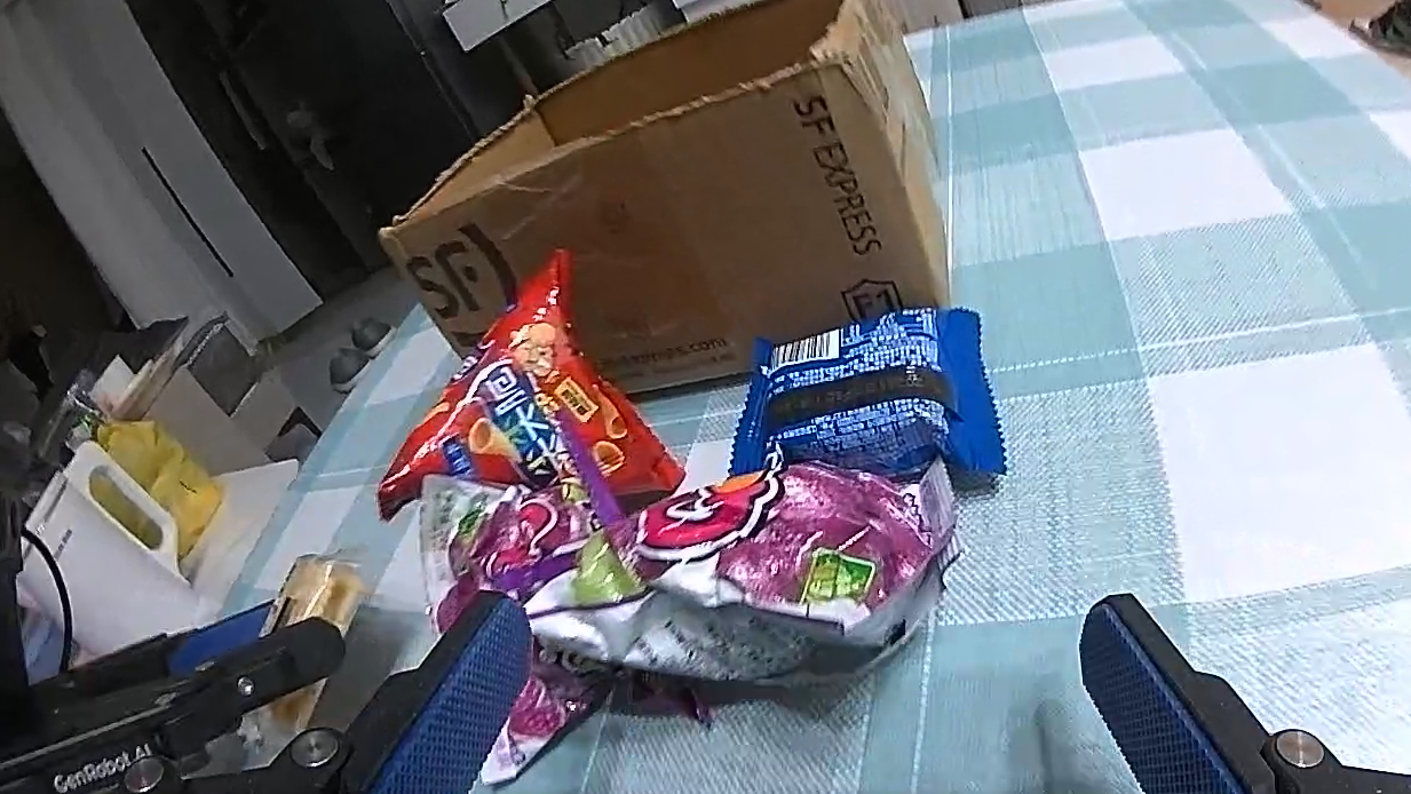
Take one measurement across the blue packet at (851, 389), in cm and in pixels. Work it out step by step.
Real span ≈ 7.2 cm
Edges: (747, 386), (992, 395)
Span in the image = √((992 - 747)² + (395 - 386)²) = 245 px
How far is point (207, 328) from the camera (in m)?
1.278
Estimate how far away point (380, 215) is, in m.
2.075
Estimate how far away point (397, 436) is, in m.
0.351
